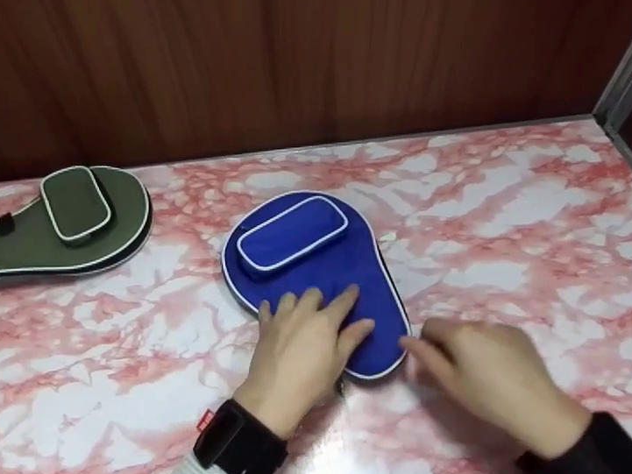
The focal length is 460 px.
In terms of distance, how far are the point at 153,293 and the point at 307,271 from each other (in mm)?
209

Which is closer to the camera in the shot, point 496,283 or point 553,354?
point 553,354

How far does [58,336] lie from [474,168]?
0.636 meters

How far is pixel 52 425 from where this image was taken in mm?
493

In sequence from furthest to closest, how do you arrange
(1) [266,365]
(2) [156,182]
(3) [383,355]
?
(2) [156,182], (3) [383,355], (1) [266,365]

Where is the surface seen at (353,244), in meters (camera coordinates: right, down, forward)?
(0.046, 0.010, 0.587)

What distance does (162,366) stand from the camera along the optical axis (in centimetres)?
53.8

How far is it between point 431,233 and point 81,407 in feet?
1.626

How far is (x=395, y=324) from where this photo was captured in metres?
0.519

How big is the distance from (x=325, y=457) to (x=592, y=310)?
367 mm

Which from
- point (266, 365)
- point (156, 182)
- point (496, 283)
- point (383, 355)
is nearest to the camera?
point (266, 365)

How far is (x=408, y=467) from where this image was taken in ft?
1.555

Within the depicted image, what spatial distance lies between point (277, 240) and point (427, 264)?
0.203m

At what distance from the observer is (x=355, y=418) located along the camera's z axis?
50.1 centimetres

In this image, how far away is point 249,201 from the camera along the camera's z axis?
69.8cm

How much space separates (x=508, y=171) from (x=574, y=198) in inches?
3.72

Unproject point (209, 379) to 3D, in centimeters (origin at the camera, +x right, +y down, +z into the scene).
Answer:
(-12.5, 16.6, 52.8)

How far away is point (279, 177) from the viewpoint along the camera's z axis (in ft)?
2.383

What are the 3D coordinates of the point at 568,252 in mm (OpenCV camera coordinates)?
(329, 20, 636)

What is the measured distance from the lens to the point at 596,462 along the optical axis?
14.49 inches

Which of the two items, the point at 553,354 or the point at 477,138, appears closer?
the point at 553,354

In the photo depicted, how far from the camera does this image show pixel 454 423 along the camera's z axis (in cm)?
50.0
